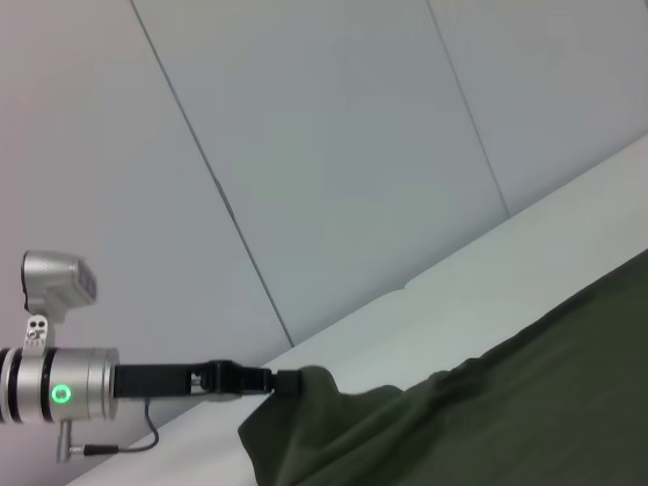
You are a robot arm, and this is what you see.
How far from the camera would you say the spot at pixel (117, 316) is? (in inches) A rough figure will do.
32 inches.
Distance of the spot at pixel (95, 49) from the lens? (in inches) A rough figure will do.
32 inches.
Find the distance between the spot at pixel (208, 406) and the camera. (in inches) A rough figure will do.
32 inches.
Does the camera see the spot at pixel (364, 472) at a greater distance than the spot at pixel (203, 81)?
No.
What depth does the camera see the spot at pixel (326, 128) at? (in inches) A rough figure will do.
36 inches.
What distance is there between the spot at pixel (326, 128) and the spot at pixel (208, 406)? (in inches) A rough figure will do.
15 inches.
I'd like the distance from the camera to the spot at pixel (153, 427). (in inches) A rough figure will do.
32 inches.
